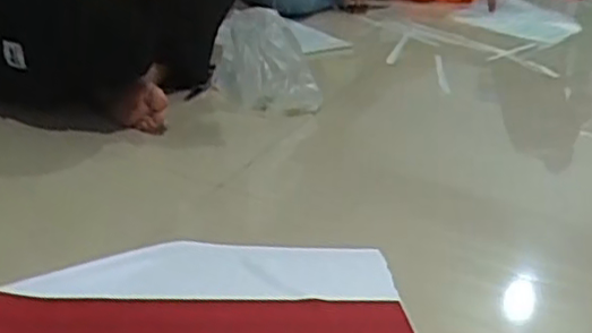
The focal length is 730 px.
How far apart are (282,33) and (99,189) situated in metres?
0.391

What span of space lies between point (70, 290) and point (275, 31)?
589 millimetres

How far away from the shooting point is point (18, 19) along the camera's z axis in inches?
39.51

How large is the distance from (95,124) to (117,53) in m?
0.122

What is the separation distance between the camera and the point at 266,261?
2.742 ft

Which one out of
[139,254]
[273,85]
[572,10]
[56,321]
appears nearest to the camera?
[56,321]

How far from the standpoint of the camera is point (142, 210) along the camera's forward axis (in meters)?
1.058

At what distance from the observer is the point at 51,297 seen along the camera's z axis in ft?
2.421

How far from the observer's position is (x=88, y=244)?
3.381ft

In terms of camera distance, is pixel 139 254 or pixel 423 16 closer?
pixel 139 254

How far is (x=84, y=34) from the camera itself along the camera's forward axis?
1033 millimetres

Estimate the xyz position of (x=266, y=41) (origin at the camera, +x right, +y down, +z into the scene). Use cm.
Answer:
(-4.8, -20.2, 118.9)

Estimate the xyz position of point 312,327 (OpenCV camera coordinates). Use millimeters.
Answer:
(17, 164, 741)

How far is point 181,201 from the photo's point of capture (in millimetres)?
1065

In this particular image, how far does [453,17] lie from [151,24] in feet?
3.966

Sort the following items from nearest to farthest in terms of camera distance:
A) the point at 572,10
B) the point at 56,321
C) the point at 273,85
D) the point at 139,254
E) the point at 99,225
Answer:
the point at 56,321 → the point at 139,254 → the point at 99,225 → the point at 273,85 → the point at 572,10

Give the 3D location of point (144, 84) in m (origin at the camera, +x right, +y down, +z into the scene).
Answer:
(-0.221, -0.120, 1.067)

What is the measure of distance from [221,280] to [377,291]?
178 mm

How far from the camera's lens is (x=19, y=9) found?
3.259 ft

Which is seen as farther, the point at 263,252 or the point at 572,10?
the point at 572,10

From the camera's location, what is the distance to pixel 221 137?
114.8 centimetres

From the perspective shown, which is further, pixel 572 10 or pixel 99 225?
pixel 572 10

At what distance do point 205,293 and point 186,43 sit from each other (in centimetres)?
49.2
